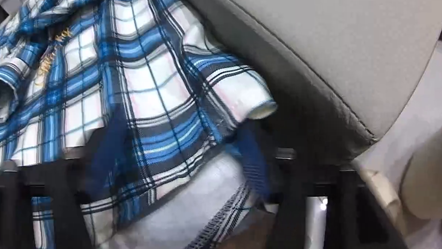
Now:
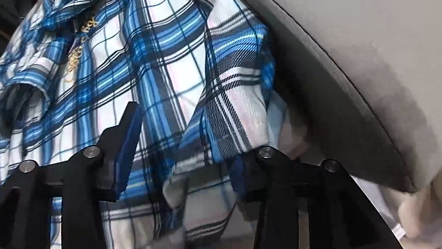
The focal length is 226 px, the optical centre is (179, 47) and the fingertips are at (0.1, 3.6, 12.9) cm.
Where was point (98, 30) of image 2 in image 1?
[72, 39]
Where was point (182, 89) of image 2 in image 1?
[143, 94]
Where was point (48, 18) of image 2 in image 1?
[24, 24]
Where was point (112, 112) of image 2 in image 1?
[80, 111]
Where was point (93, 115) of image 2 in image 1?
[61, 114]
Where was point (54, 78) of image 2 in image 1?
[25, 79]
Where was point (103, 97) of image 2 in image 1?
[71, 98]
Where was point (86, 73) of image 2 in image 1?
[57, 77]
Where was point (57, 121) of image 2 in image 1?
[23, 121]
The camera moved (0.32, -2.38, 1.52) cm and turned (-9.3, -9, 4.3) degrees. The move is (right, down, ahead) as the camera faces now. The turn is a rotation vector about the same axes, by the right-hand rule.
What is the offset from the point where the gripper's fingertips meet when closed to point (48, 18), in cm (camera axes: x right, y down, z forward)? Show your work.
Same point in image 1: (24, 24)
Lens distortion: too large to triangulate
Estimated depth ~ 26.3 cm
Right of the camera ~ -17.4 cm
Down from the camera ~ -3.8 cm
Offset = (right, down, depth) - fingertips = (-17.4, -3.8, 26.3) - (0.1, 3.6, 12.9) = (-17.5, -7.4, 13.4) cm
Would the fingertips close on that exact spot? no
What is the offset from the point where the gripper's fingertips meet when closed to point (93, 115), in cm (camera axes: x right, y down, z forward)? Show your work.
Same point in image 1: (61, 114)
Lens distortion: too large to triangulate
Estimated depth ~ 18.5 cm
Right of the camera ~ -7.6 cm
Down from the camera ~ 6.0 cm
Offset = (right, down, depth) - fingertips = (-7.6, 6.0, 18.5) - (0.1, 3.6, 12.9) = (-7.7, 2.4, 5.6) cm
Would the fingertips close on that exact spot? no
